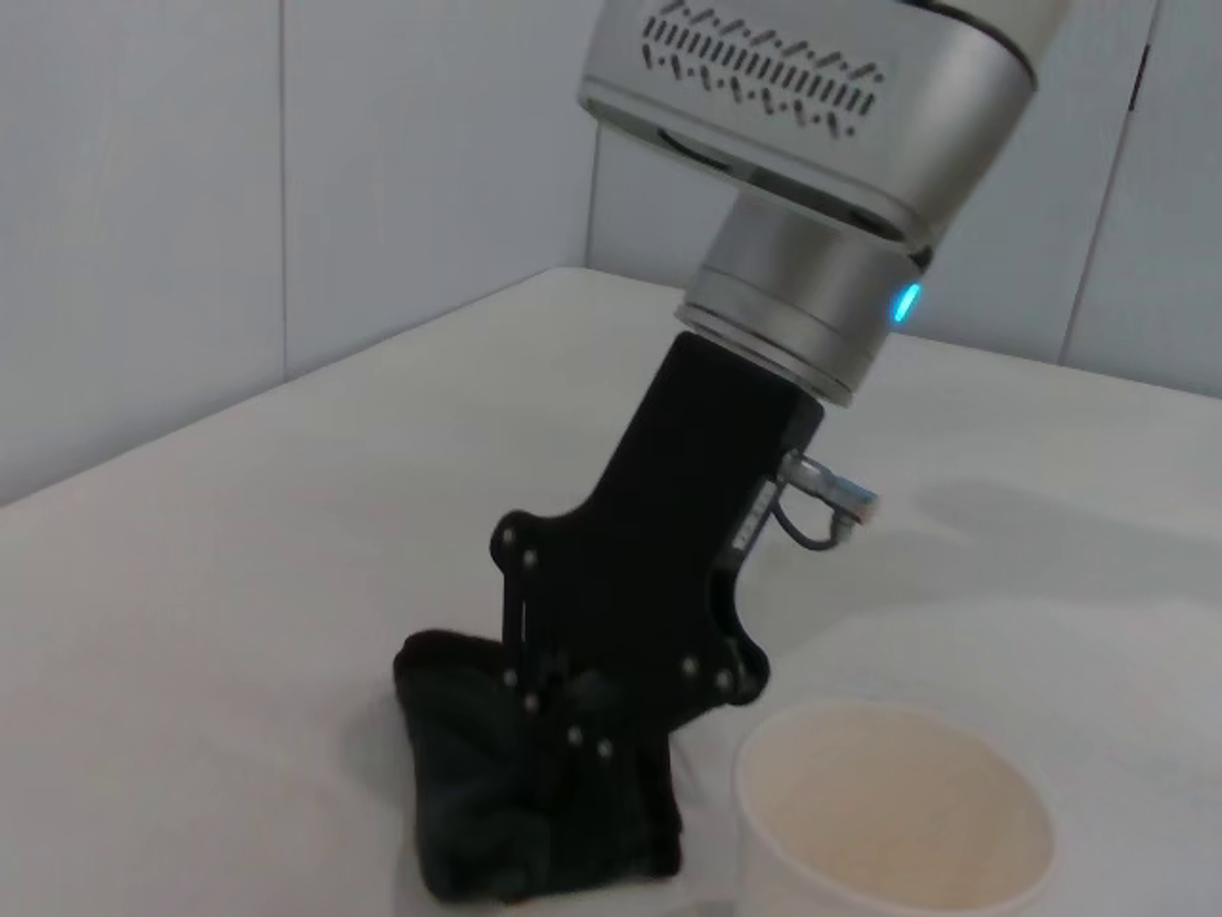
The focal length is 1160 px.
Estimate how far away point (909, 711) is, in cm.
29.4
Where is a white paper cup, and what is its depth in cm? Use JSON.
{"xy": [875, 810], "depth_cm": 30.0}
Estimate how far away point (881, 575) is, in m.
0.54
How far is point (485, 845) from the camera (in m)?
0.32
